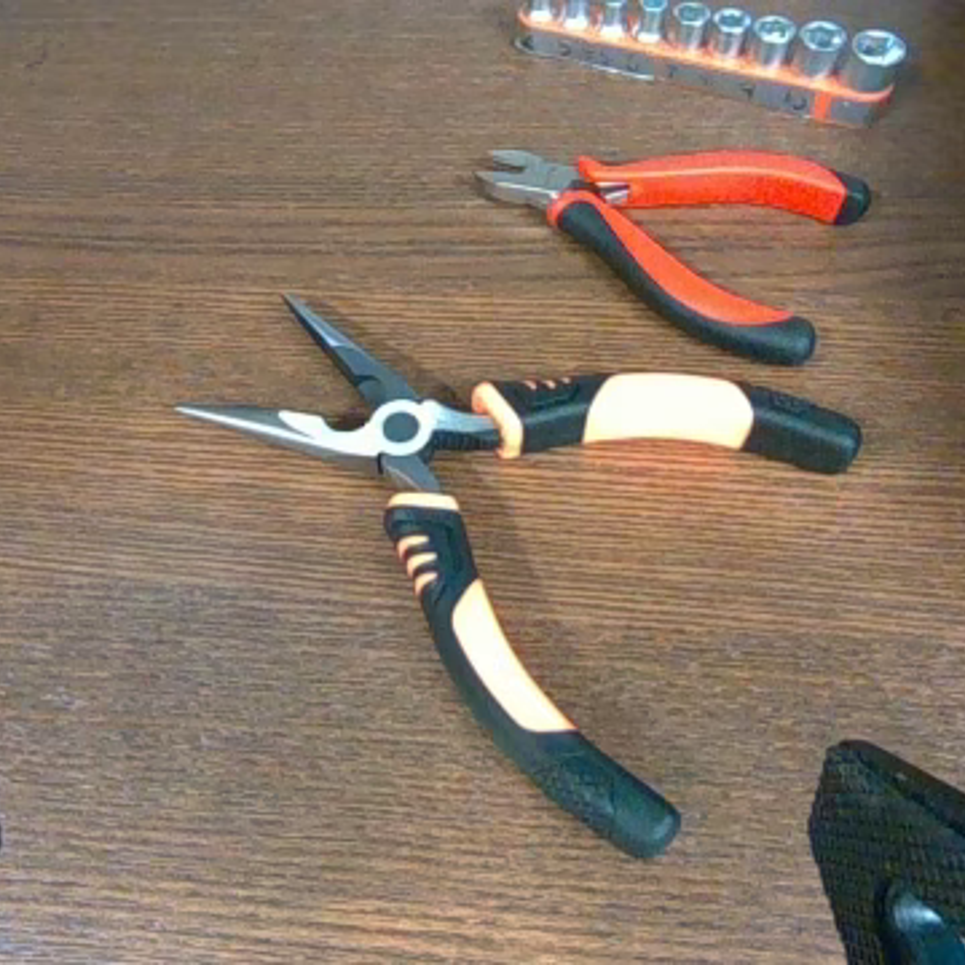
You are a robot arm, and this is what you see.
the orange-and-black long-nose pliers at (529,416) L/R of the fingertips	right
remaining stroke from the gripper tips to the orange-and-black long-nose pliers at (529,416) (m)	0.125
